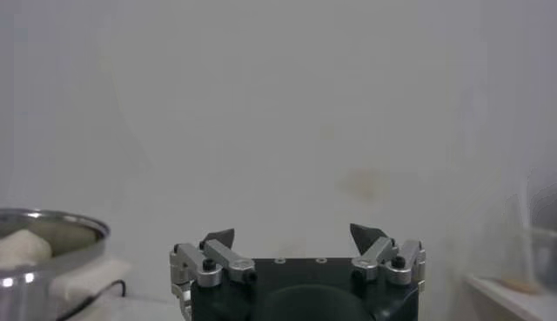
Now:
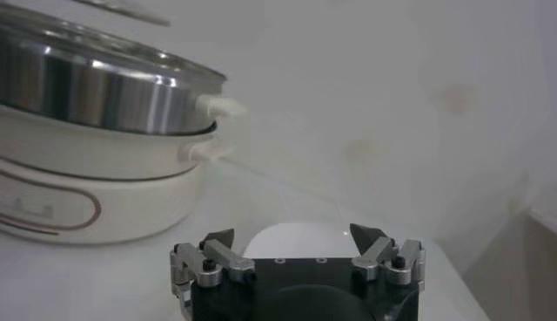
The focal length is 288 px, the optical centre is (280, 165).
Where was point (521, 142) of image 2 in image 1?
[433, 212]
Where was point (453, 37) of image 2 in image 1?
[341, 134]
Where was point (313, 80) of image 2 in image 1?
[225, 197]
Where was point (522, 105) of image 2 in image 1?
[420, 180]
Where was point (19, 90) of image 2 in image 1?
out of view
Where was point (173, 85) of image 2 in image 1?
[4, 286]
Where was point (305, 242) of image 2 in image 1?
out of view
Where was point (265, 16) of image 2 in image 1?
[167, 145]
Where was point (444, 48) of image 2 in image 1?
[336, 144]
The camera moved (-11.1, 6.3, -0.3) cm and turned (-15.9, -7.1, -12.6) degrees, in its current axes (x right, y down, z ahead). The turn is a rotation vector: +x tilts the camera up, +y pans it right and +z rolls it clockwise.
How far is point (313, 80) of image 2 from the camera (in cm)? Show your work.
Same point in image 1: (225, 197)
Lens distortion: small
Without the rotation = (225, 197) rotated by (15.9, 7.1, 12.6) degrees = (264, 108)
Shift in x = 264 - 313 = -49 px
Pixels from centre = 264 - 280 = -16 px
Depth = (focal length · move right - pixels from centre · move ahead) / shift = (288 · (-11.1) - (-16) · (-0.3)) / (-49) = (-3196.8 - 4.8) / (-49) = -3201.6 / (-49) = 65.3 cm
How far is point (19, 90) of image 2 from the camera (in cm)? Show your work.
Same point in image 1: out of view, so can't triangulate
Depth ≈ 25.1 cm
